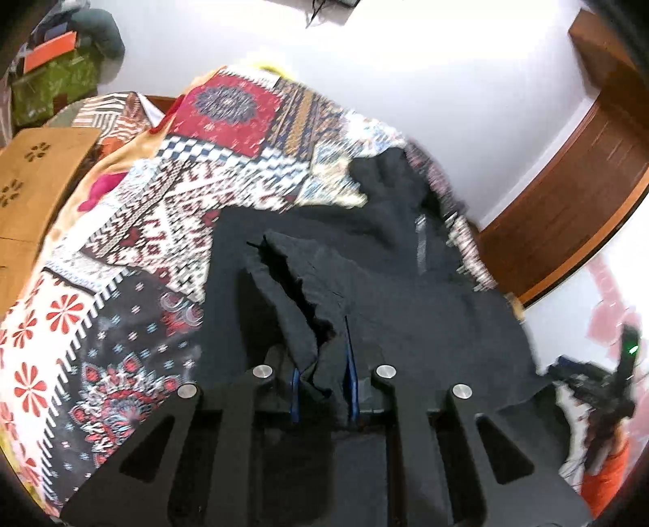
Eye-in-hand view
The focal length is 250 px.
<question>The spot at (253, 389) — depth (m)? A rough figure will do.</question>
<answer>The spot at (253, 389) sits about 0.07 m away.</answer>
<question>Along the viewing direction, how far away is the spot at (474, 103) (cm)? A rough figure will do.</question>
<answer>Roughly 110 cm from the viewpoint.</answer>
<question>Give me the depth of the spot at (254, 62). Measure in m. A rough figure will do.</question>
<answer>0.89 m from the camera.</answer>
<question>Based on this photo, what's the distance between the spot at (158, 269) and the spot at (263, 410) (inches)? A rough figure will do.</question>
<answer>About 8 in.</answer>
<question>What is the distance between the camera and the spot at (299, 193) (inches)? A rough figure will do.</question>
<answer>The depth is 14 in.</answer>
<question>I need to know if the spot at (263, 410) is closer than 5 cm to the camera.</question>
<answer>no</answer>
